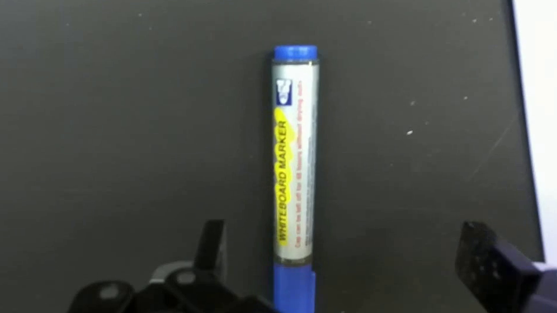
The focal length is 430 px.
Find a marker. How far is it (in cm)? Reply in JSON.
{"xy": [294, 61], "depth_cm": 16.8}
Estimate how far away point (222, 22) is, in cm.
17.6
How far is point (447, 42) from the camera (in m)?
0.19
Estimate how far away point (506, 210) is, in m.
0.21
